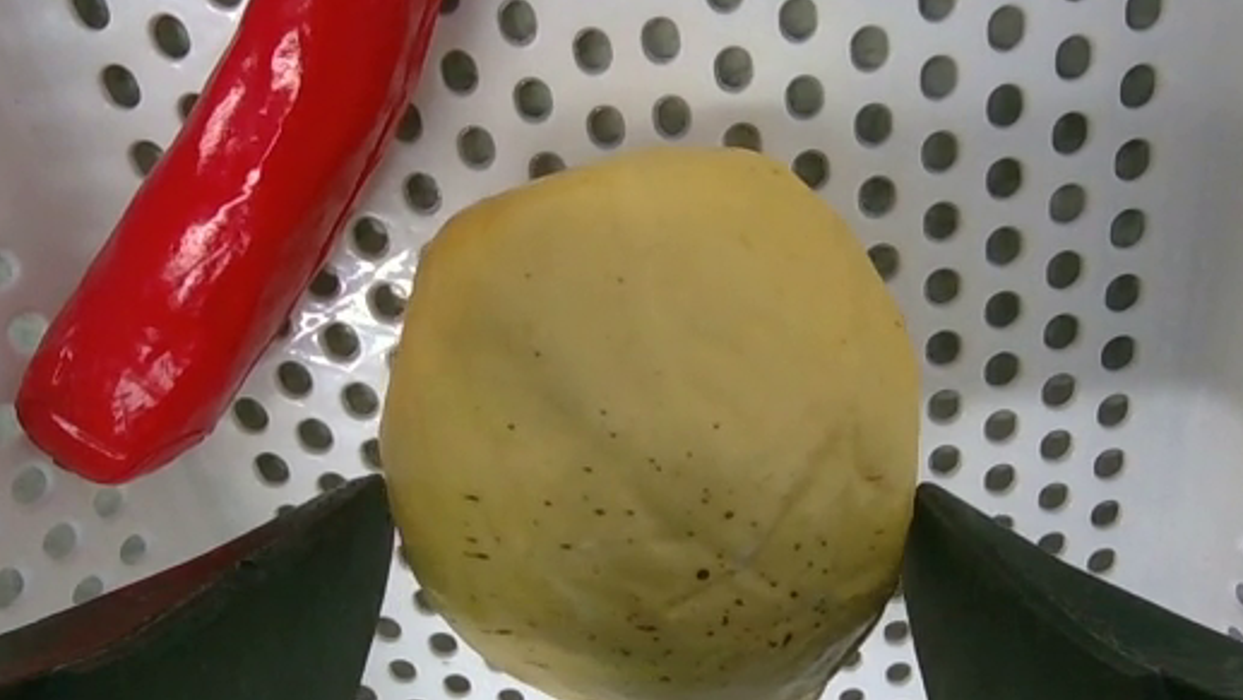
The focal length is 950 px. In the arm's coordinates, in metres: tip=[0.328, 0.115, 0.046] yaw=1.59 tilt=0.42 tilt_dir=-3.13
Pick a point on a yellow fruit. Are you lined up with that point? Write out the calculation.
Yellow fruit: at (650, 417)
Spot straight below the gripper: (638, 504)
Offset right in the picture ≈ 0.003 m
Offset up in the picture ≈ 0.030 m
Picture right, in the arm's axes = (cos(yaw), sin(yaw)) = (cos(1.59), sin(1.59)) = (-0.019, 1.000)
Picture up, in the arm's axes = (-sin(yaw), cos(yaw)) = (-1.000, -0.019)
Move = offset right · picture right + offset up · picture up = 0.003 · (-0.019, 1.000) + 0.030 · (-1.000, -0.019) = (-0.030, 0.002) m
New position = tip + move = (0.328, 0.115) + (-0.030, 0.002) = (0.298, 0.117) m
Length of the move = √((-0.030)² + 0.002²) = 0.030 m
Lined up (within 0.02 m)? 0.030 ≥ 0.02, so no
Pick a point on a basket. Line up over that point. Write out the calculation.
Basket: at (1095, 68)
Spot straight below the gripper: (638, 504)
Offset right in the picture ≈ 0.072 m
Offset up in the picture ≈ 0.061 m
Picture right, in the arm's axes = (cos(yaw), sin(yaw)) = (cos(1.59), sin(1.59)) = (-0.019, 1.000)
Picture up, in the arm's axes = (-sin(yaw), cos(yaw)) = (-1.000, -0.019)
Move = offset right · picture right + offset up · picture up = 0.072 · (-0.019, 1.000) + 0.061 · (-1.000, -0.019) = (-0.062, 0.071) m
New position = tip + move = (0.328, 0.115) + (-0.062, 0.071) = (0.266, 0.186) m
Length of the move = √((-0.062)² + 0.071²) = 0.094 m
Lined up before moving (within 0.02 m)? 0.094 ≥ 0.02, so no
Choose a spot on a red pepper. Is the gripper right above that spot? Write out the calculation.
Red pepper: at (217, 246)
Spot straight below the gripper: (638, 504)
Offset right in the picture ≈ -0.058 m
Offset up in the picture ≈ 0.042 m
Picture right, in the arm's axes = (cos(yaw), sin(yaw)) = (cos(1.59), sin(1.59)) = (-0.019, 1.000)
Picture up, in the arm's axes = (-sin(yaw), cos(yaw)) = (-1.000, -0.019)
Move = offset right · picture right + offset up · picture up = -0.058 · (-0.019, 1.000) + 0.042 · (-1.000, -0.019) = (-0.041, -0.059) m
New position = tip + move = (0.328, 0.115) + (-0.041, -0.059) = (0.287, 0.056) m
Length of the move = √((-0.041)² + (-0.059)²) = 0.072 m
Lined up (within 0.02 m)? 0.072 ≥ 0.02, so no
